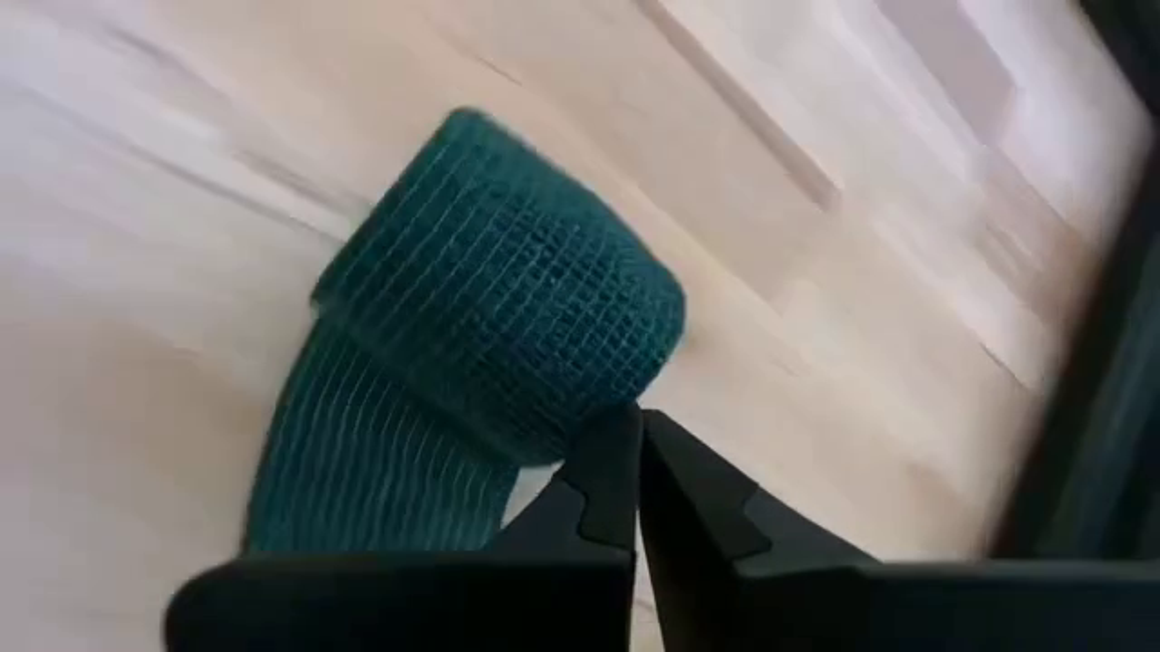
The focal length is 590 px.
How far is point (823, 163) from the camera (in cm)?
17.5
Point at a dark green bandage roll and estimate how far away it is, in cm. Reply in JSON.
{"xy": [501, 305], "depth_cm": 9.9}
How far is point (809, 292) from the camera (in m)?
0.173
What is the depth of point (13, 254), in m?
0.104
